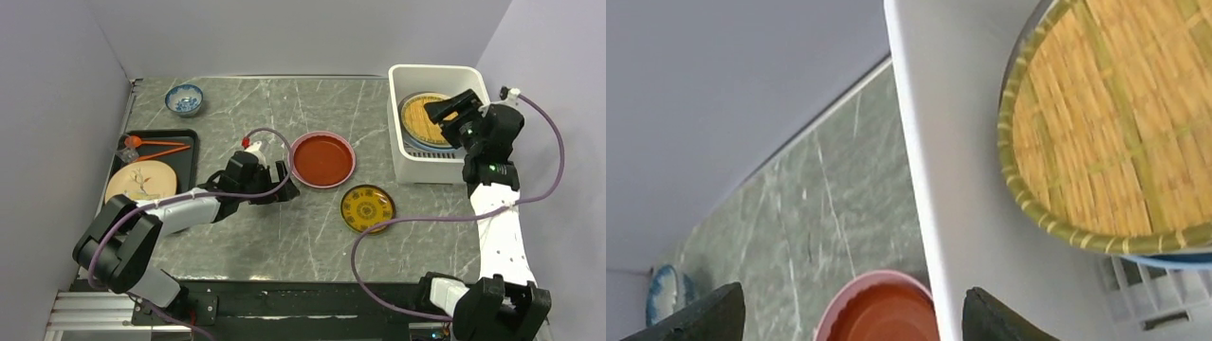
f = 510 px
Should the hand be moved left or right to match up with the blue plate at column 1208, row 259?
right
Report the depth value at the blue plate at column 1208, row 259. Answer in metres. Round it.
0.23 m
